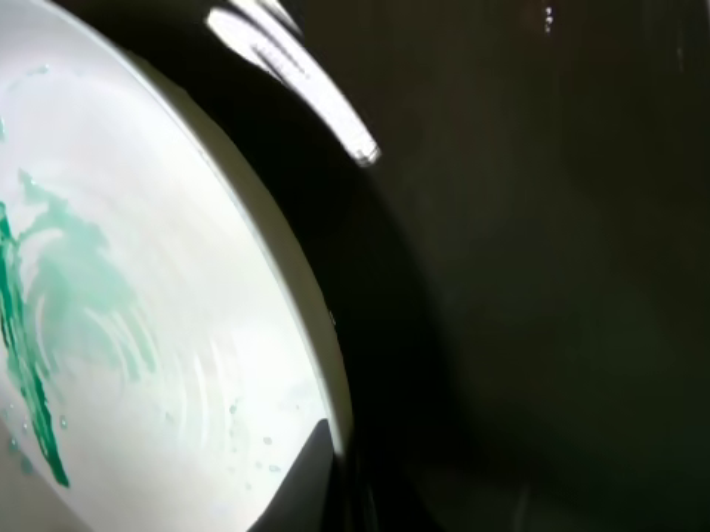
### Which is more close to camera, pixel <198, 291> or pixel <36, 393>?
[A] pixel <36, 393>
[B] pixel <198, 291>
[B] pixel <198, 291>

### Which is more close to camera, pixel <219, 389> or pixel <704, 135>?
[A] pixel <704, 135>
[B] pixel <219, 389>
[A] pixel <704, 135>

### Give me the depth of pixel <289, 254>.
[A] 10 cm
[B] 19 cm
[A] 10 cm

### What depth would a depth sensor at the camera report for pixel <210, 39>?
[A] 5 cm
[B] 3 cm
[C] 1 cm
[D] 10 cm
[D] 10 cm

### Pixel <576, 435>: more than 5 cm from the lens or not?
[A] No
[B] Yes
[B] Yes

